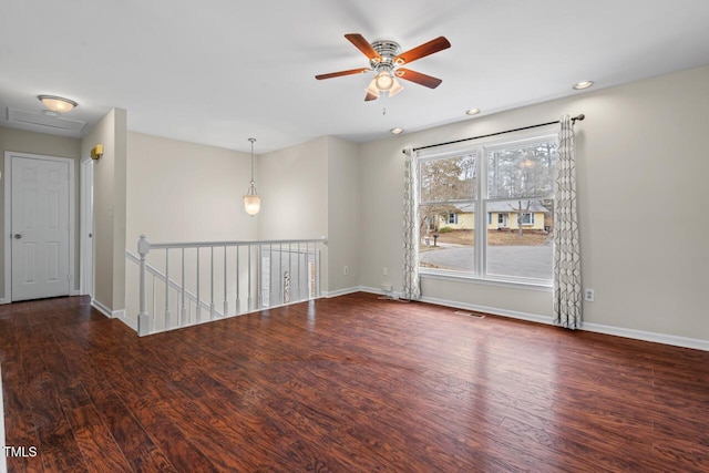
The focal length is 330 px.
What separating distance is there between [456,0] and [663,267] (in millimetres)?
3102

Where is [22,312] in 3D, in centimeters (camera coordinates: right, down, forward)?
(-420, 97, 415)

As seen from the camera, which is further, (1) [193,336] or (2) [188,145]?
(2) [188,145]

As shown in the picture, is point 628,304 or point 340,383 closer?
point 340,383

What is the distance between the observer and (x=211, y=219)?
588 cm

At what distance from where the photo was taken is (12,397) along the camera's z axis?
2098mm

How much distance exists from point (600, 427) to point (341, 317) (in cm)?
270

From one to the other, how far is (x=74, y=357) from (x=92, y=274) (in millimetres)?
2317

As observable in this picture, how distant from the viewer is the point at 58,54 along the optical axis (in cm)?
273

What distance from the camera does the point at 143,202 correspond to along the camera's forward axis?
5082 millimetres

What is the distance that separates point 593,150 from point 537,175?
0.59m

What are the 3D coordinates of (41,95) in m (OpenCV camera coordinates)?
(-3.38, -1.52, 3.55)

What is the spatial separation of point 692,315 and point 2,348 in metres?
6.27

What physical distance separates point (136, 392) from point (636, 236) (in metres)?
4.52

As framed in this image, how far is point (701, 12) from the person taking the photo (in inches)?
87.6

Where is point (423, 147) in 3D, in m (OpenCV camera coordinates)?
(1.03, -1.32, 4.88)

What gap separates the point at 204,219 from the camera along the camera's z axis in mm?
5797

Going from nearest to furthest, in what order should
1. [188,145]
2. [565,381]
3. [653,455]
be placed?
1. [653,455]
2. [565,381]
3. [188,145]

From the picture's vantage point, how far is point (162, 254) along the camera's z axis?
5.36 metres

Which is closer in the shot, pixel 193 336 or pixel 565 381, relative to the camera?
pixel 565 381

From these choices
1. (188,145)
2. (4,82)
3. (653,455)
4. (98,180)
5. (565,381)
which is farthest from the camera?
(188,145)

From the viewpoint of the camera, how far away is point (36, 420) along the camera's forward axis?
1854mm

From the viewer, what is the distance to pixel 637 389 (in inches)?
89.4
